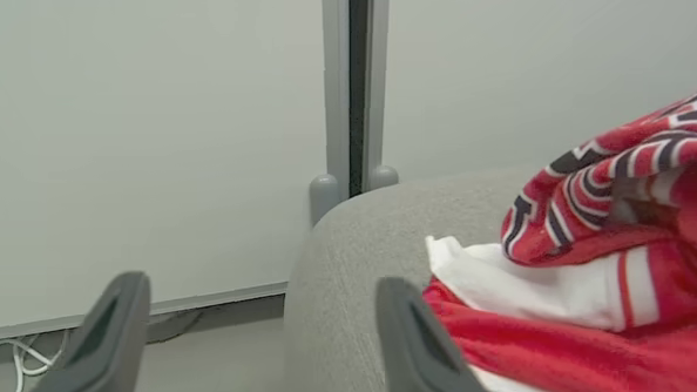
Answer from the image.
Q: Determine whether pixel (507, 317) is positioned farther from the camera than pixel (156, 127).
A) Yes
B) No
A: B)
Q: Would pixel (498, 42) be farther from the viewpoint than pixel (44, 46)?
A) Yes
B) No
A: A)
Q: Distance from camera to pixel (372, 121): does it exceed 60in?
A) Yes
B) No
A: B)
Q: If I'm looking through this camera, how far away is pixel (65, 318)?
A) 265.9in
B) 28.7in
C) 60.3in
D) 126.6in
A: B)
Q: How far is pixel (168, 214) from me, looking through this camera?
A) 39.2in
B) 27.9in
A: B)
